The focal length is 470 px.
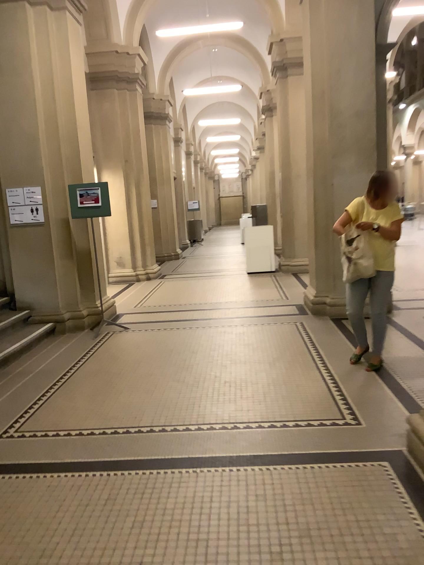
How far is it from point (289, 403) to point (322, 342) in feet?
5.02

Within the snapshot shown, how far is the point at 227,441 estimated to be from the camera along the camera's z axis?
2885 millimetres

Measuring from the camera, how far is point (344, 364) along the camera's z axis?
4.12 meters

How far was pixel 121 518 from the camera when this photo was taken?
2223 millimetres

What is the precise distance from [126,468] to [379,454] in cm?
141

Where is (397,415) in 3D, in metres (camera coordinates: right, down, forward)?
(1.21, 0.88, 3.10)

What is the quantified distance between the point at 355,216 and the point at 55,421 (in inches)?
110

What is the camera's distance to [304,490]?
234 centimetres

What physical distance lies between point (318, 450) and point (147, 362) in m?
2.15

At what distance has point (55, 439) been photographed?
121 inches

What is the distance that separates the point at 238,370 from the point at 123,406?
3.52 feet

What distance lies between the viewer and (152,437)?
9.85 ft

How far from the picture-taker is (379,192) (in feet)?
12.6

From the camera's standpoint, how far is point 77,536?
2123mm

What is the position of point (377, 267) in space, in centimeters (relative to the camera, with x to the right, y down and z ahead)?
(134, -11, 385)

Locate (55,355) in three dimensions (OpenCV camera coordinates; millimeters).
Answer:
(-1634, 773, 4895)

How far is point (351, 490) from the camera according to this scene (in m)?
2.32

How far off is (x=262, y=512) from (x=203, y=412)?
1161mm
